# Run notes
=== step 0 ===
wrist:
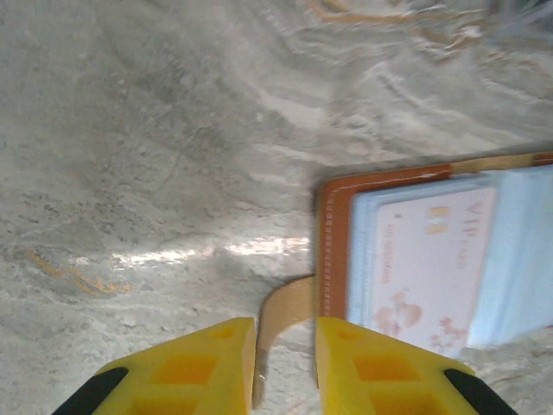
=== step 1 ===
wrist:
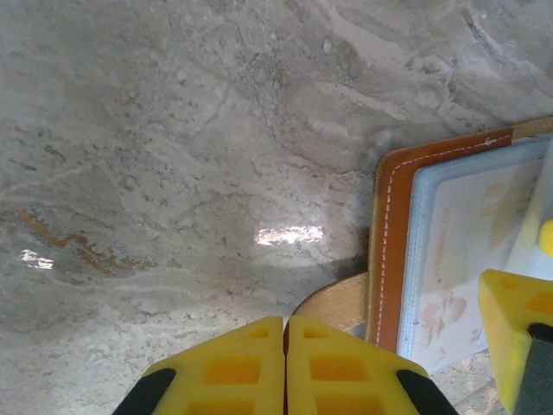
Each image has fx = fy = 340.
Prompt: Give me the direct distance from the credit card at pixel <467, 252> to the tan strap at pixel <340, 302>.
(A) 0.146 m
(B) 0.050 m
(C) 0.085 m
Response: B

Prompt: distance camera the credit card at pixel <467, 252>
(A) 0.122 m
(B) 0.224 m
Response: A

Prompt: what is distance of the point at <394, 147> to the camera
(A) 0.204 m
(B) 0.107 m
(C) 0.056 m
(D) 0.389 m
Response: B

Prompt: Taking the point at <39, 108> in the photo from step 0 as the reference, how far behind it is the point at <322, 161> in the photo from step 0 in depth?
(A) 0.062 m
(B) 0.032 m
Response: B

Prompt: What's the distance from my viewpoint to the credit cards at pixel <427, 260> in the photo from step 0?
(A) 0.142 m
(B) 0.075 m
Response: A

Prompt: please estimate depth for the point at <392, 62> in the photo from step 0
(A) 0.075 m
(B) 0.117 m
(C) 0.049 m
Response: B

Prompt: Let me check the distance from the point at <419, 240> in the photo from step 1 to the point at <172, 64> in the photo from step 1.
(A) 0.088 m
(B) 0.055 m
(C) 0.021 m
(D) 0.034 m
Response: A

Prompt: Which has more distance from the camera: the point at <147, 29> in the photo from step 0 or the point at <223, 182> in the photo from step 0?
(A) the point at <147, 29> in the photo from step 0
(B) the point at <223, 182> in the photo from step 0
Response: B

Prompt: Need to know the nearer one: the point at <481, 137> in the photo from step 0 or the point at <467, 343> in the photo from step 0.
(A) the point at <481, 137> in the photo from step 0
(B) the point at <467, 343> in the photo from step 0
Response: A

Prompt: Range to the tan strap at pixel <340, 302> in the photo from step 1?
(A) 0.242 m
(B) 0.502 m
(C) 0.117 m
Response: C

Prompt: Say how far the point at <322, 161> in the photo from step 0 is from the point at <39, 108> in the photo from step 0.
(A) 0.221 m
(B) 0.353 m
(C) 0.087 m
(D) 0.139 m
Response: C

